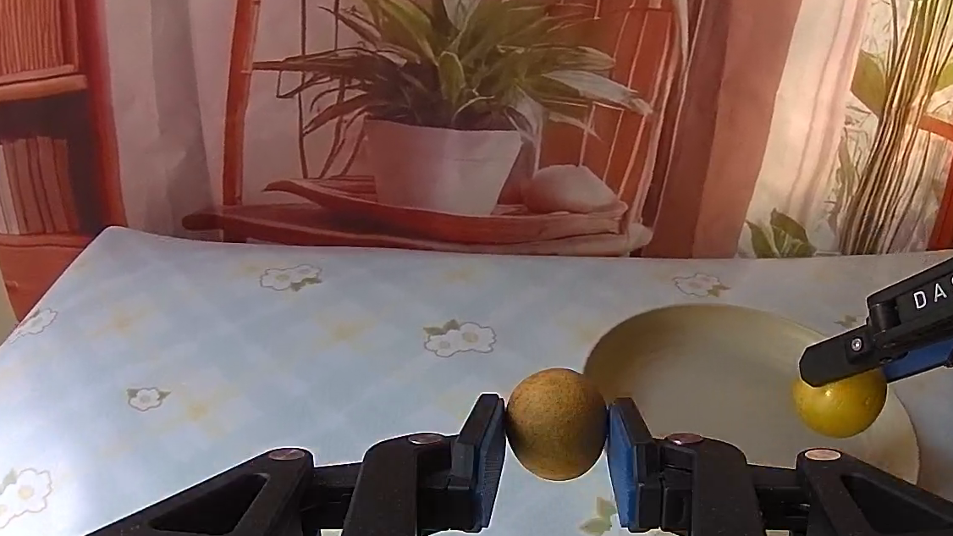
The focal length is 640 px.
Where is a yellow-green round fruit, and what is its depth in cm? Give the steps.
Position in the image: (557, 411)
Edge pixels: (556, 368), (556, 480)
Size in pixels = 480 - 368 = 112 px
Real size ~ 2.7 cm
Distance from the camera = focal length * real size / size in pixels = 640 * 2.7 / 112 = 15.4 cm
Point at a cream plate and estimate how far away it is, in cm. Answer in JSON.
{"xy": [707, 369], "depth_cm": 38.3}
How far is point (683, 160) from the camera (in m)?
0.62
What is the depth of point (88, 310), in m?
0.35
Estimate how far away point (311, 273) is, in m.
0.43
